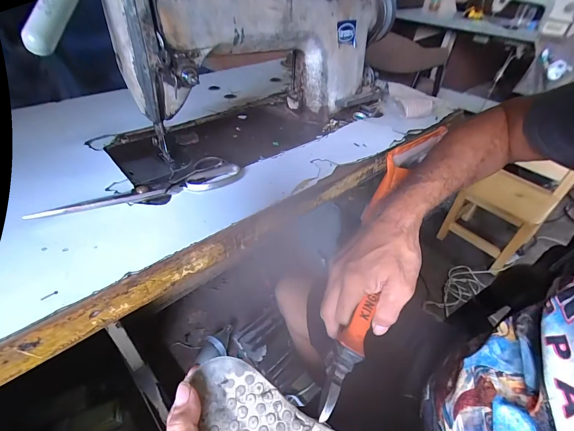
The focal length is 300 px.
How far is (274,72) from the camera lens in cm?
81.7

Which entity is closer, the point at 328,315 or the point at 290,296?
the point at 328,315

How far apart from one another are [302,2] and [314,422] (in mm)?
512

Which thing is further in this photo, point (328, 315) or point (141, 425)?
point (141, 425)

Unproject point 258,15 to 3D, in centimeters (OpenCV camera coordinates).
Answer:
(-3.8, -26.2, 39.4)

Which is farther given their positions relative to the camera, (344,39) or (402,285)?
(344,39)

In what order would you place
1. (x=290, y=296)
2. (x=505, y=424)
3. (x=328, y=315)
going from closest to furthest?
1. (x=505, y=424)
2. (x=328, y=315)
3. (x=290, y=296)

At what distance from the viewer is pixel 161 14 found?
1.067 ft

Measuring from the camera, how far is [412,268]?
29.2cm

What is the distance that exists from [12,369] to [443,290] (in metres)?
1.336

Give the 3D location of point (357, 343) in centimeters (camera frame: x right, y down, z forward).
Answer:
(6.6, 12.0, 28.3)

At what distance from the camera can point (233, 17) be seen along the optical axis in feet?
1.241

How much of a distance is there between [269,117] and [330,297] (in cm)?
40.7

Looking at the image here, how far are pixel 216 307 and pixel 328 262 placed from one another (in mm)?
688

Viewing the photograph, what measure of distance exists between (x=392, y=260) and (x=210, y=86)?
0.601m

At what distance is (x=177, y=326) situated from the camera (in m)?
1.045

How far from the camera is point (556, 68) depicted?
5.264 feet

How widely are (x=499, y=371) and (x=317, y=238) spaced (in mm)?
336

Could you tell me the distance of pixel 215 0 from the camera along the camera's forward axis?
35.5 cm

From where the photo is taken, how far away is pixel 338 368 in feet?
0.906

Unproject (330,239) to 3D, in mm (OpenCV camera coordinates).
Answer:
(82, 46, 576)

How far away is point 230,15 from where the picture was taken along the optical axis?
37.4 cm

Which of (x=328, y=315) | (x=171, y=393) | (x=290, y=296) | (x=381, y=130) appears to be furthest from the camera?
(x=171, y=393)
